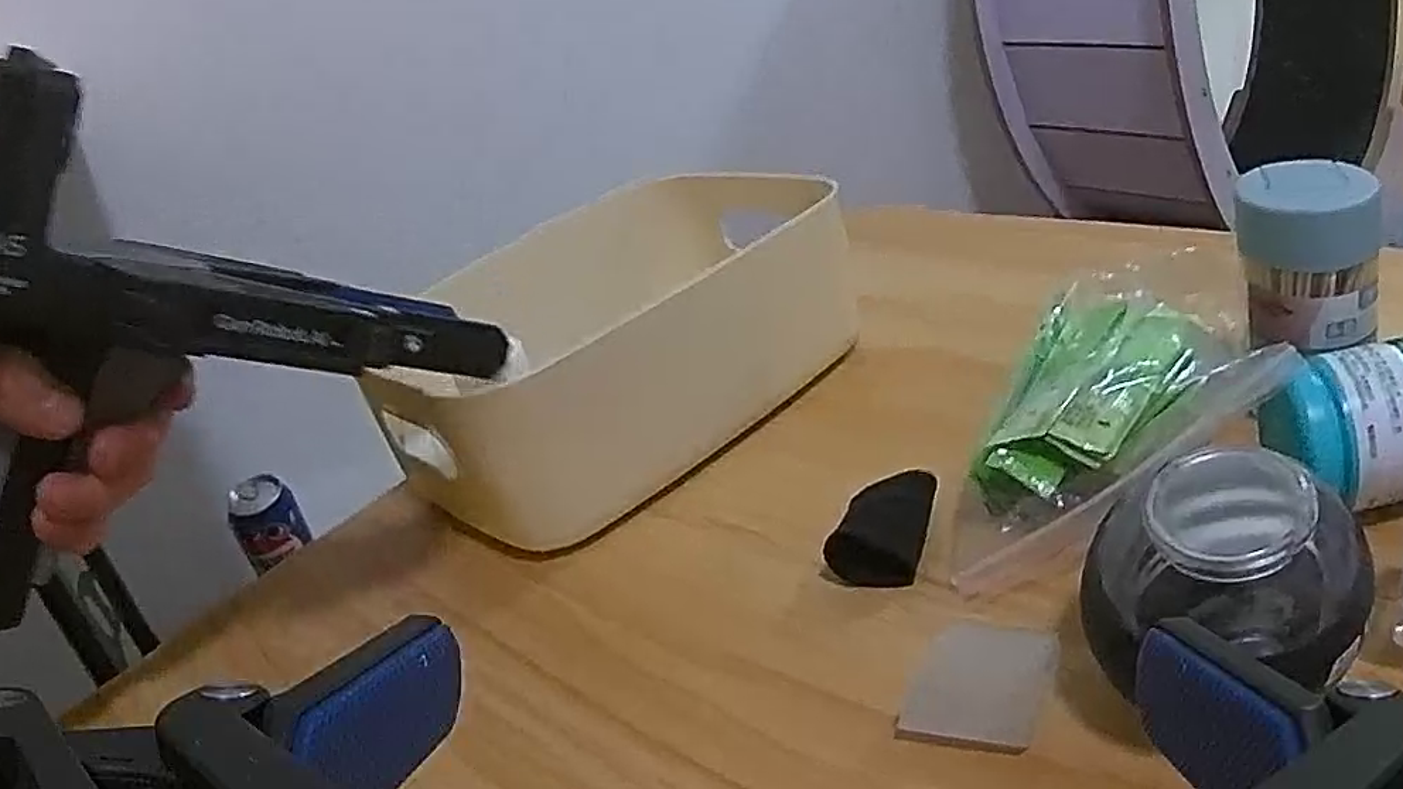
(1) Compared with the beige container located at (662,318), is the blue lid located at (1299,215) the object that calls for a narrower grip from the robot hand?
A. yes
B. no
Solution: A.
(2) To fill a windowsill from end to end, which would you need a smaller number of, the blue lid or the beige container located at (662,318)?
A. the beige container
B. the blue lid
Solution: A.
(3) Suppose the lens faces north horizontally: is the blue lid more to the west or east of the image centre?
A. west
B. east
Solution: B.
